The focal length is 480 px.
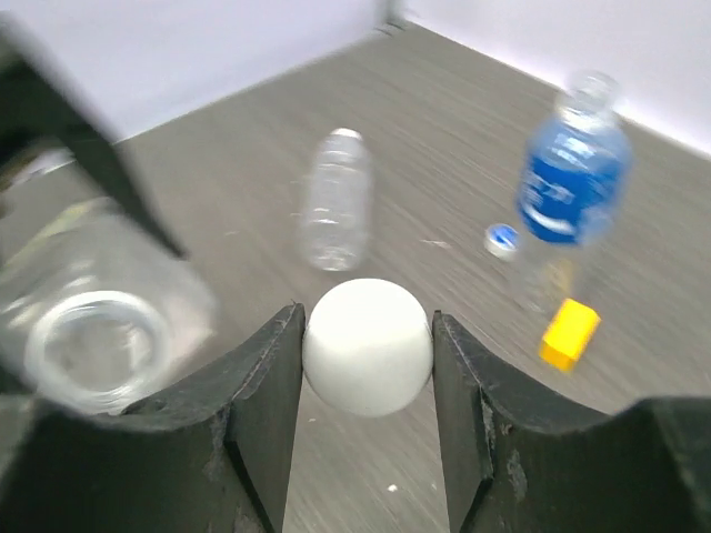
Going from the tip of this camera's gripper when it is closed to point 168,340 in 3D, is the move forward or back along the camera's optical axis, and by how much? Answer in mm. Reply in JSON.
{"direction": "forward", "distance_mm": 36}

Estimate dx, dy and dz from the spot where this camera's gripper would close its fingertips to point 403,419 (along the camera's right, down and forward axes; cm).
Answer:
(3.4, 10.0, 21.7)

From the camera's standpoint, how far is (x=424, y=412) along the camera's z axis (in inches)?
14.51

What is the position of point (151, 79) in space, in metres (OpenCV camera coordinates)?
(-0.298, -0.274, 0.714)

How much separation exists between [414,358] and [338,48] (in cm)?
76.5

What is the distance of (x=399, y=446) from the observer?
352mm

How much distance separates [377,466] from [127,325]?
0.233 m

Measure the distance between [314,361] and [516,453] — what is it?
0.281ft

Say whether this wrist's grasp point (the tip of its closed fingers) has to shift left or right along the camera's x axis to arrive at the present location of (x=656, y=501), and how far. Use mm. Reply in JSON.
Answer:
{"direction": "right", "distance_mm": 19}

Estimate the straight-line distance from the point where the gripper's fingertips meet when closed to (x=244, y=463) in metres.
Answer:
0.072

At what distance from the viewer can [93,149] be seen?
0.704 feet

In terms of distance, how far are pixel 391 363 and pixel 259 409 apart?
50 mm

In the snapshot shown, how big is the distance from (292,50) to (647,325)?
694mm

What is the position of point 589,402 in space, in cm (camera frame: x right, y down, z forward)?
(17.9, 10.4, 35.8)

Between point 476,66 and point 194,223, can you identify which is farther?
point 476,66

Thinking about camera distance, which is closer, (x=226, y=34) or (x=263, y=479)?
(x=263, y=479)

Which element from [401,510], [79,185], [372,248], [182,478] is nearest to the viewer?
[182,478]

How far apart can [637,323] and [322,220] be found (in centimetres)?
28.4

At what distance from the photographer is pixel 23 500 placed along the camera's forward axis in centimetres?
3.7

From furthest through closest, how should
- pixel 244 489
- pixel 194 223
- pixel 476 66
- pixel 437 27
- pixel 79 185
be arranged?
pixel 437 27
pixel 476 66
pixel 79 185
pixel 194 223
pixel 244 489

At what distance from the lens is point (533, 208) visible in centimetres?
32.8

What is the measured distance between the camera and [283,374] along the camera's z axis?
116 mm

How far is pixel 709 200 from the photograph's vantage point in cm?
48.4

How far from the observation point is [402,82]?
2.290 ft

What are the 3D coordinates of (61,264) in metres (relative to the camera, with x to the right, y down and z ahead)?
(-0.108, -0.001, 0.180)

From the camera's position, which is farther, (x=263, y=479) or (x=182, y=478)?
(x=263, y=479)

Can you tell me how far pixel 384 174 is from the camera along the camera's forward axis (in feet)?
1.846
